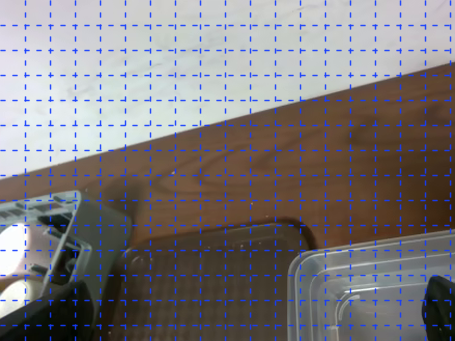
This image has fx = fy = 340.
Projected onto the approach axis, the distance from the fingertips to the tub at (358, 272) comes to 0.168 meters.
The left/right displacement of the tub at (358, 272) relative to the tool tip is 0.094 meters right.
